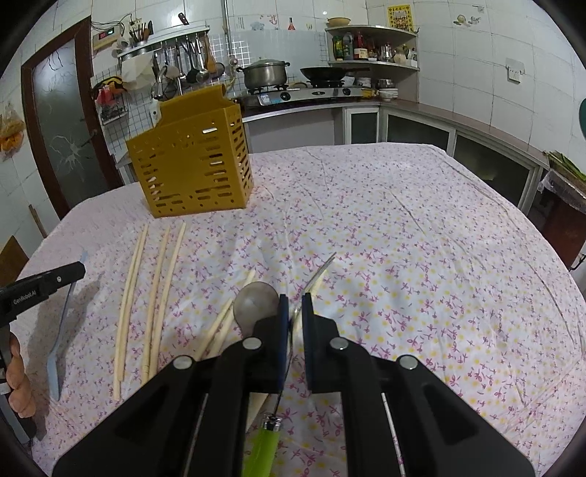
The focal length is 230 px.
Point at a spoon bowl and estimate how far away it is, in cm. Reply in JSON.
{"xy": [256, 303], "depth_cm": 16.2}
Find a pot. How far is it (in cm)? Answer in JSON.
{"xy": [266, 73], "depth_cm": 95.6}
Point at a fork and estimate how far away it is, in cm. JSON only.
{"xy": [319, 273], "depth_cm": 18.7}
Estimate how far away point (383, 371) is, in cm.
6.8
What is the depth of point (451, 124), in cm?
83.7
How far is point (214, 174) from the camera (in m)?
0.256
